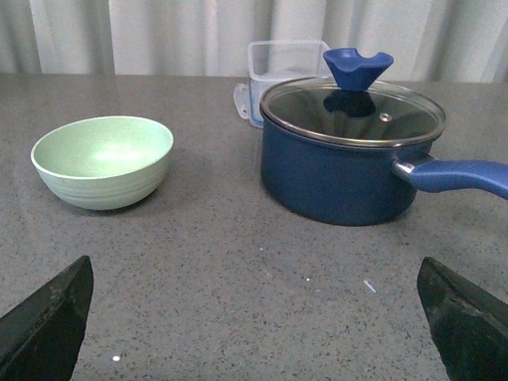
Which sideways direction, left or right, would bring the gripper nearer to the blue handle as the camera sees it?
right
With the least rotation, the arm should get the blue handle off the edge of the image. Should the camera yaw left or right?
left
